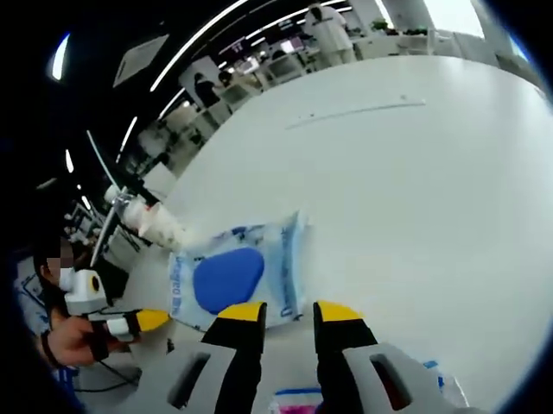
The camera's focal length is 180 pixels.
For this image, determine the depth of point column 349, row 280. 5.3 in
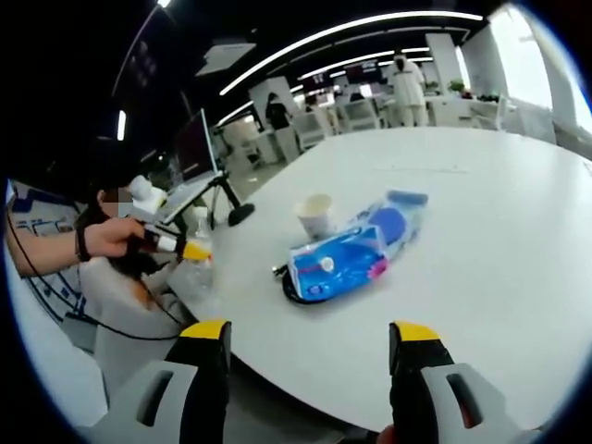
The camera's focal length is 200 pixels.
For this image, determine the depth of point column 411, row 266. 10.1 in
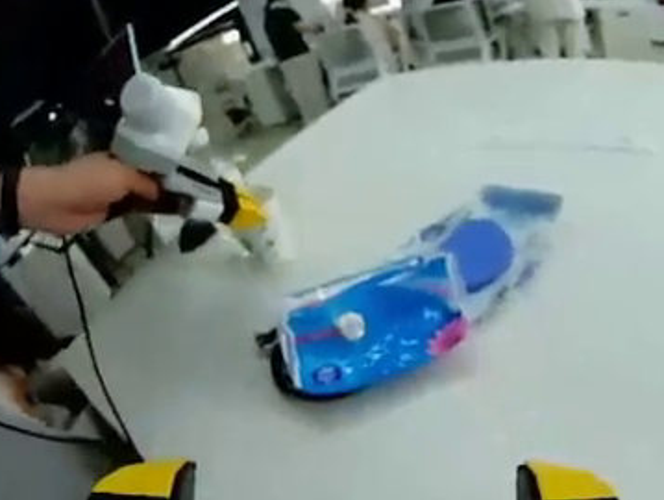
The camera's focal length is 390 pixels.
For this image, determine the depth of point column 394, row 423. 9.7 in
